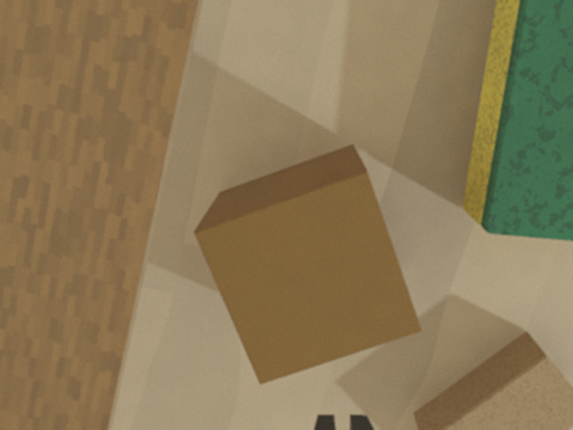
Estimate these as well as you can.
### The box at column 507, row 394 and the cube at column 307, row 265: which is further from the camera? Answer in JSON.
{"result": "box"}

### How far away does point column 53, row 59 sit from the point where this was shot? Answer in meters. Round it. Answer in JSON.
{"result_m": 1.07}

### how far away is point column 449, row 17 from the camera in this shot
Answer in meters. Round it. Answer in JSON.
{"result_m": 0.21}

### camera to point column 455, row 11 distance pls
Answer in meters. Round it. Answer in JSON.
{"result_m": 0.21}

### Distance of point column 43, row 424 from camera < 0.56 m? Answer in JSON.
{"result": false}

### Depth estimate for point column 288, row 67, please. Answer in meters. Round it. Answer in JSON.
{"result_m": 0.22}

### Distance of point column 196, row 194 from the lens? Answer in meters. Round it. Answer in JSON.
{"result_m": 0.23}

